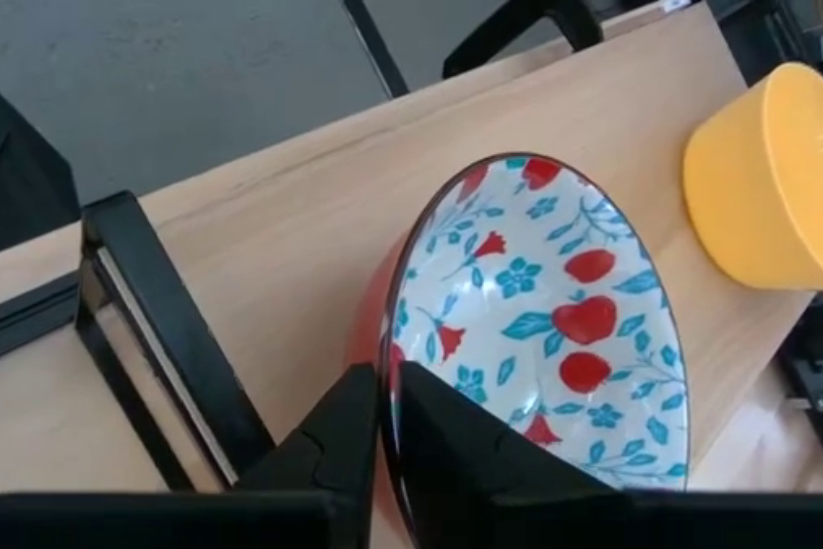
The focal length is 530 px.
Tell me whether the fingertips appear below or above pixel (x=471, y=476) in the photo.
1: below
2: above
2: above
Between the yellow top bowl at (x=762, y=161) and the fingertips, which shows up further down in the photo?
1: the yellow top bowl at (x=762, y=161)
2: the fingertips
2: the fingertips
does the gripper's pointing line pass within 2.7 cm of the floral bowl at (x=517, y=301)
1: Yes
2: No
2: No
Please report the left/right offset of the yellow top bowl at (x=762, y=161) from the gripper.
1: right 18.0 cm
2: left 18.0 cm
1: right 18.0 cm
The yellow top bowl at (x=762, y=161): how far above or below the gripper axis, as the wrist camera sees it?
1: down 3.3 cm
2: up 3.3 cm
2: up 3.3 cm
